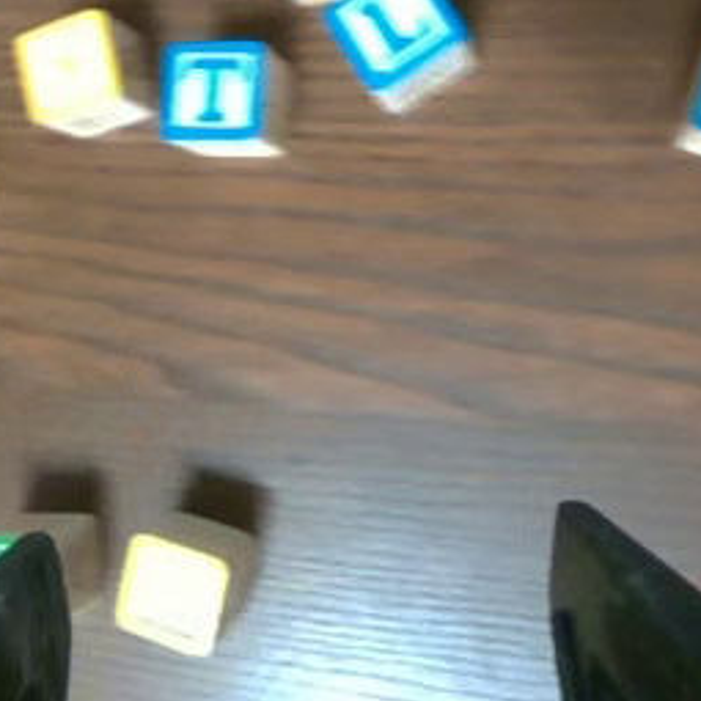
Q1. Width across the yellow block at column 171, row 578, please. Measure in centimeters.
A1. 3.2 cm

Q2. From the camera, how far is the yellow block at column 171, row 578, in centimeters?
A2. 26.5 cm

